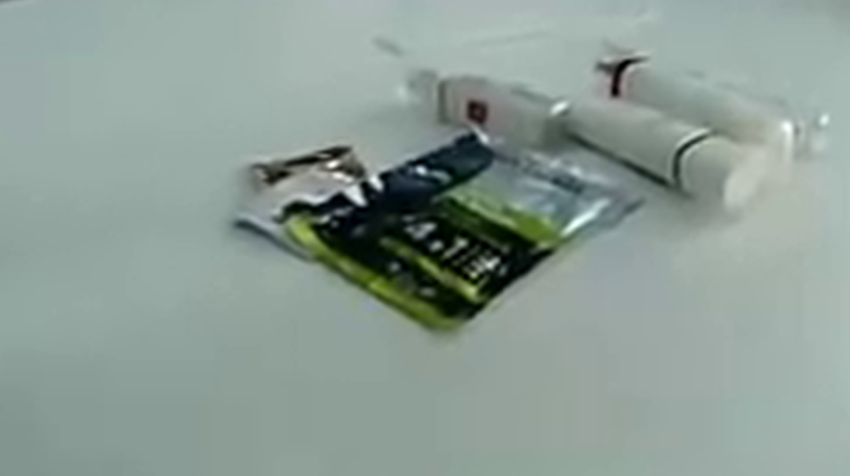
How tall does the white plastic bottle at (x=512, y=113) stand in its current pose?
1.1 inches
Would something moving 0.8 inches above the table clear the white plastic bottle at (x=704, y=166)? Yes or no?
no
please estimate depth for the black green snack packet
14.4 inches
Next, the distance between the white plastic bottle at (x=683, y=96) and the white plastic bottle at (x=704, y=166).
3.0 inches
